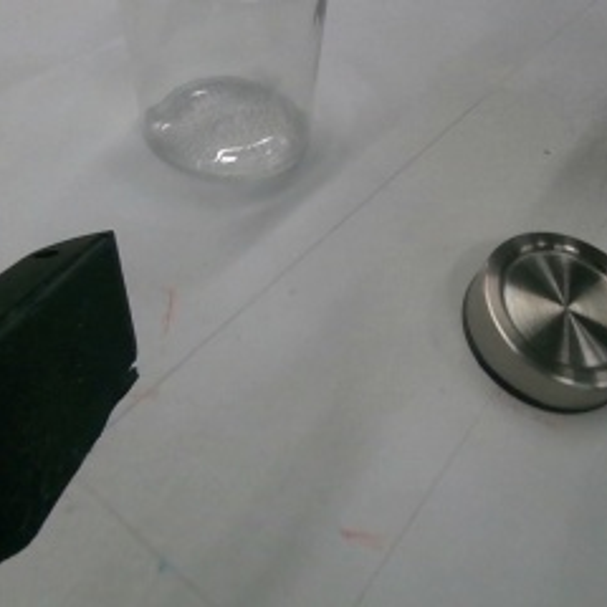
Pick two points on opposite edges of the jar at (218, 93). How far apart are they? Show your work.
Actual span: about 7.2 cm
Edge pixels: (137, 93), (314, 93)
Span in pixels = 314 - 137 = 177 px
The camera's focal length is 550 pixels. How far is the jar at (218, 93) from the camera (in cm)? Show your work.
Depth = focal length * actual span / span in pixels = 550 * 7.2 / 177 = 22.4 cm
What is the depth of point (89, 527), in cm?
15.4
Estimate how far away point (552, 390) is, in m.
0.197
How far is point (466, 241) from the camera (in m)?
0.245
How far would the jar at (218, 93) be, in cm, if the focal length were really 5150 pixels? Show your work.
Depth = focal length * actual span / span in pixels = 5150 * 7.2 / 177 = 209.5 cm
